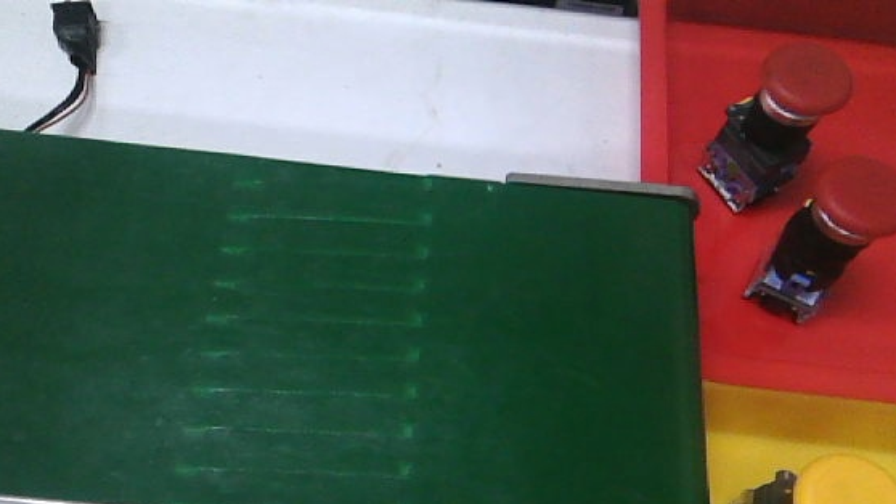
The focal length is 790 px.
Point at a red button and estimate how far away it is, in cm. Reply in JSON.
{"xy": [808, 79], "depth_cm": 33.7}
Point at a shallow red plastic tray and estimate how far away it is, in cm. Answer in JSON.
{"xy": [858, 352], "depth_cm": 36.9}
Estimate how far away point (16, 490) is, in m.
0.268
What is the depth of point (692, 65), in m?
0.440
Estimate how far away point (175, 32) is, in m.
0.441
